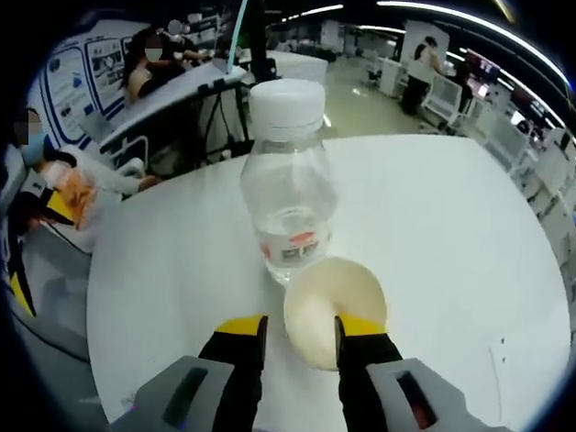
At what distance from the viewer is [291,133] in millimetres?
72

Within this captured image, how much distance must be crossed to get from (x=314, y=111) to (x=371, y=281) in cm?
10.2

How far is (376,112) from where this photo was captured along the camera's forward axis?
2.123m

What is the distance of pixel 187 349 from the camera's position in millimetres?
149

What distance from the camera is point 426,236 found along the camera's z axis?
220mm

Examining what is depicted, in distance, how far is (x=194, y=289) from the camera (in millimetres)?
193

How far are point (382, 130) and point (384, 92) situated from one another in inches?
57.79

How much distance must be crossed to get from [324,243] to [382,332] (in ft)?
0.232

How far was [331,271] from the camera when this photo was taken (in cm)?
12.1

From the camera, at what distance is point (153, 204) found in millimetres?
284

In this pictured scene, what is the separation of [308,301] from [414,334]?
0.478 feet

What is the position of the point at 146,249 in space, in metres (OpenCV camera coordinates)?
(-0.210, 0.045, 0.228)

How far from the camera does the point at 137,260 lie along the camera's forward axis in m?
0.216

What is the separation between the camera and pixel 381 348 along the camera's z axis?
6.2 centimetres

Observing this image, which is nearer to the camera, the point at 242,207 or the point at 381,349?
the point at 381,349

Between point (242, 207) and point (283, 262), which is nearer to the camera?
point (283, 262)

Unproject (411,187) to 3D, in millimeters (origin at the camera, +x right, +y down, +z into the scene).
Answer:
(207, -50, 278)

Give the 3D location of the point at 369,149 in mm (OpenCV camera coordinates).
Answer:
(158, -131, 343)

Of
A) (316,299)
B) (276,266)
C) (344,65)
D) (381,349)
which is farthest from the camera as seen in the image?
(344,65)

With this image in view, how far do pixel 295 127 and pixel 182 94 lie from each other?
0.894 feet

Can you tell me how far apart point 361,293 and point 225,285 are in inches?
5.75

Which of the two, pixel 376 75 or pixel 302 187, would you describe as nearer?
pixel 302 187

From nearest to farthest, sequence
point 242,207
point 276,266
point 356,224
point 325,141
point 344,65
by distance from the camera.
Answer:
point 276,266
point 356,224
point 242,207
point 325,141
point 344,65
